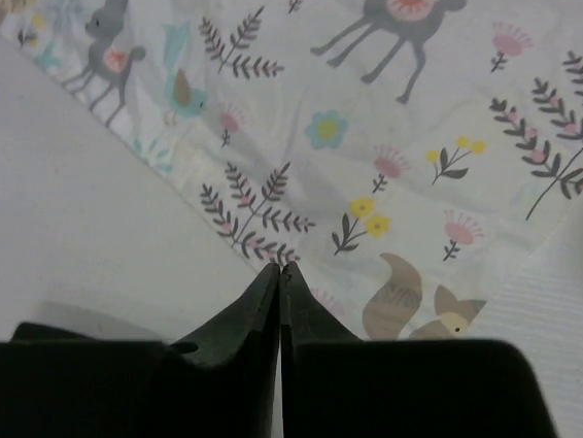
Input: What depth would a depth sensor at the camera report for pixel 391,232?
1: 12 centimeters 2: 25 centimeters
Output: 2
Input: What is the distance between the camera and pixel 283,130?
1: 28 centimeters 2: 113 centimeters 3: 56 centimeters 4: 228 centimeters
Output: 1
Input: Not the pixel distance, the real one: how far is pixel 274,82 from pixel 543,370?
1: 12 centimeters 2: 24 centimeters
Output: 2
